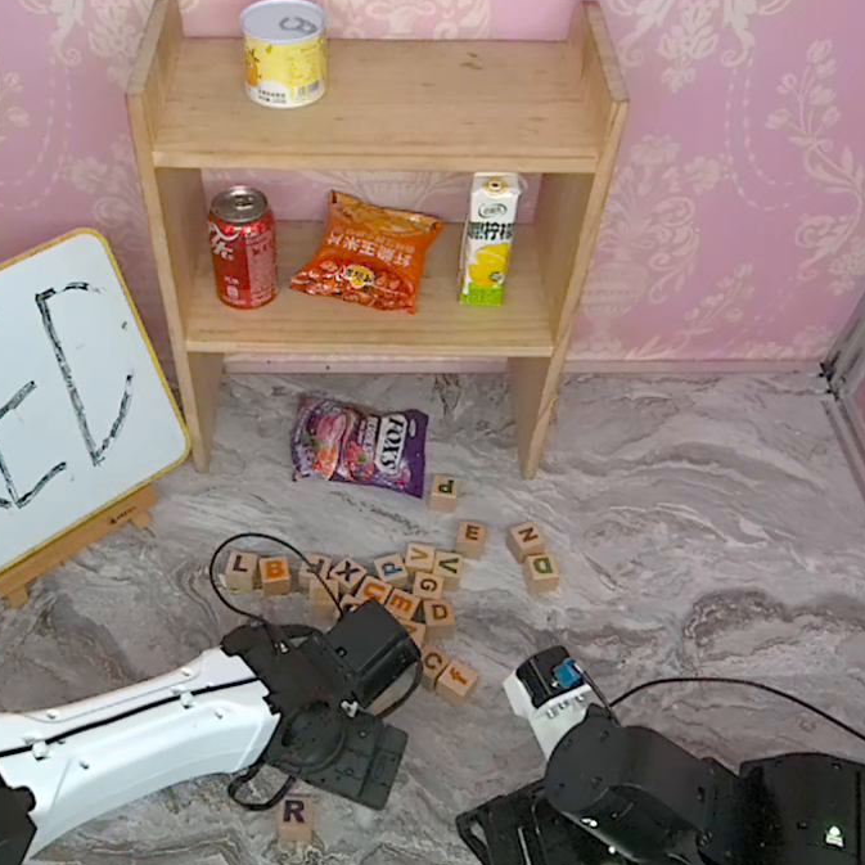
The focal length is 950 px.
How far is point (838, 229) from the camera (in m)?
1.10
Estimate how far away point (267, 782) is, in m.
0.90
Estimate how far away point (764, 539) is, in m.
1.07
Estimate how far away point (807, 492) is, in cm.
111.1
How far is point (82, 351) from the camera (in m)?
0.97
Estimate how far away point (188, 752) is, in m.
0.55
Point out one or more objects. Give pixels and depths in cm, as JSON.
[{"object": "red soda can", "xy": [242, 231], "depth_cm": 90.9}, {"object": "green white drink carton", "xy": [489, 237], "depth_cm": 92.4}, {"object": "orange snack bag", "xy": [375, 253], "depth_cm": 98.8}, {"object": "purple candy bag", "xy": [332, 438], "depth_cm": 111.0}]
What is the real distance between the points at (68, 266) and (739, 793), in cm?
74.0
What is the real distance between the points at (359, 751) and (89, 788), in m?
0.32
